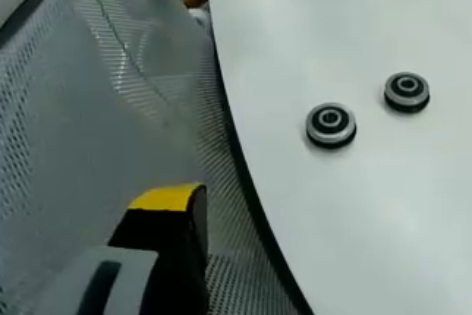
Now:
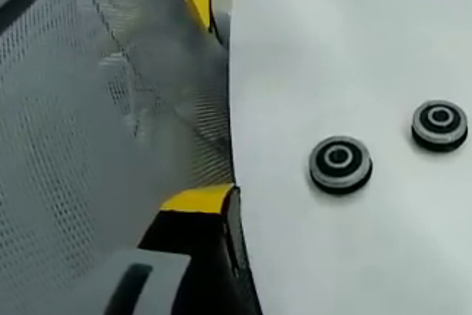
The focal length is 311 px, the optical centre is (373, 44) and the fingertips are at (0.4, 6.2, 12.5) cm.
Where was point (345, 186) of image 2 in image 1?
[336, 142]
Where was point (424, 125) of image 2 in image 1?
[394, 91]
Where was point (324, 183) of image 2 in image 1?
[319, 139]
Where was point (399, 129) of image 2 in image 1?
[373, 94]
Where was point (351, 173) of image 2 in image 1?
[340, 131]
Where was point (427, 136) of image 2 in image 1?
[397, 100]
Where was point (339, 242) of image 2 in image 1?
[336, 186]
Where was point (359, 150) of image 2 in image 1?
[346, 113]
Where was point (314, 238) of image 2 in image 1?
[316, 183]
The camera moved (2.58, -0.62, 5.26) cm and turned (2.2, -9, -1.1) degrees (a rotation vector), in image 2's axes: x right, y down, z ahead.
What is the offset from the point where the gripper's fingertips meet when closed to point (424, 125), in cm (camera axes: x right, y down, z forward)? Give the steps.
Match in image 1: (394, 91)
Lens distortion: too large to triangulate
Depth by eye ~ 22.4 cm
Right of the camera ~ 3.8 cm
Down from the camera ~ 6.0 cm
From the fingertips = (right, down, depth) - fingertips = (3.8, 6.0, 22.4) - (0.4, 6.2, 12.5) = (3.4, -0.2, 9.9) cm
If I closed now, would that point be between the fingertips? no
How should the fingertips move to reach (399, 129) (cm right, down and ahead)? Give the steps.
Match in image 1: (373, 94)
Lens distortion: small
Without the rotation = (373, 94) rotated by (-2.2, 9, 1.1) degrees = (421, 108)
Shift in x = 421 - 399 = 22 px
Pixels from centre = 421 - 373 = 48 px
Depth = (focal length * move right - pixels from centre * move ahead) / shift = (311 * 2.58 - 48 * 5.26) / 22 = (802.38 - 252.48) / 22 = 549.9 / 22 = 25.0 cm
Right of the camera ~ 2.1 cm
Down from the camera ~ 7.1 cm
From the fingertips = (right, down, depth) - fingertips = (2.1, 7.1, 25.0) - (0.4, 6.2, 12.5) = (1.7, 0.9, 12.5) cm
If I closed now, would that point be between the fingertips? no
